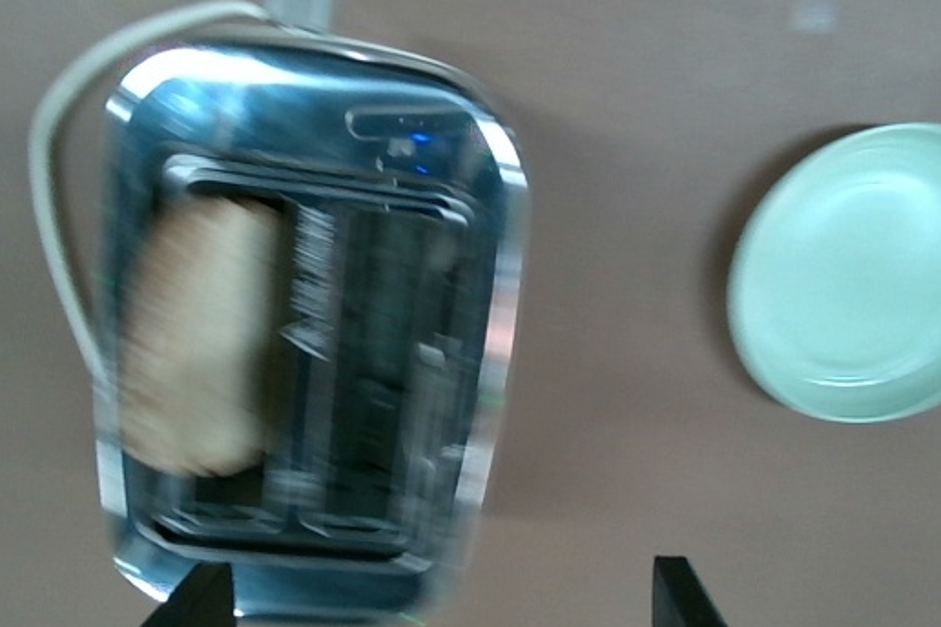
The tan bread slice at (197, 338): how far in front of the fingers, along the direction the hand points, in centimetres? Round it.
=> 8 centimetres
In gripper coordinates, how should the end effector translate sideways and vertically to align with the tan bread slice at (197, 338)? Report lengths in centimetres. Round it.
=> Left 9 centimetres, then up 5 centimetres
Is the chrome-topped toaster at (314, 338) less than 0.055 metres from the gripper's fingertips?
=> No
